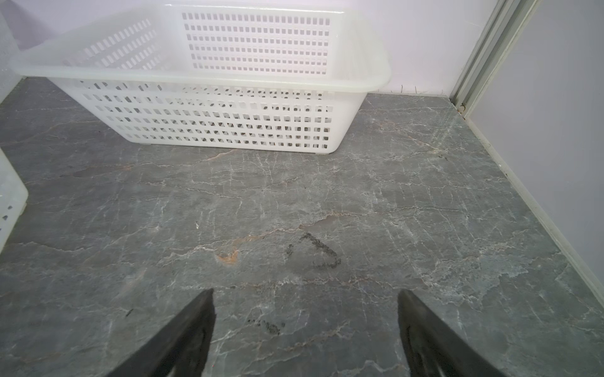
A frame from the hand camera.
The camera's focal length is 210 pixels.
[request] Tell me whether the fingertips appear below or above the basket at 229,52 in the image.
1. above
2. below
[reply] 2. below
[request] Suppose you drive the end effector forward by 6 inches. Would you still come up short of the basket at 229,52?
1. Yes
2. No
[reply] 1. Yes
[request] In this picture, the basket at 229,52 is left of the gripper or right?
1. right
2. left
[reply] 2. left
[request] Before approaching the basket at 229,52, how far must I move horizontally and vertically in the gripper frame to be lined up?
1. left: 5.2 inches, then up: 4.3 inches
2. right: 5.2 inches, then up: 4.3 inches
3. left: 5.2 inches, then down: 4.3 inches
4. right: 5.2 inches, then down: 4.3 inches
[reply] 1. left: 5.2 inches, then up: 4.3 inches
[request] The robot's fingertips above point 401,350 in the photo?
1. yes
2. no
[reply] 1. yes
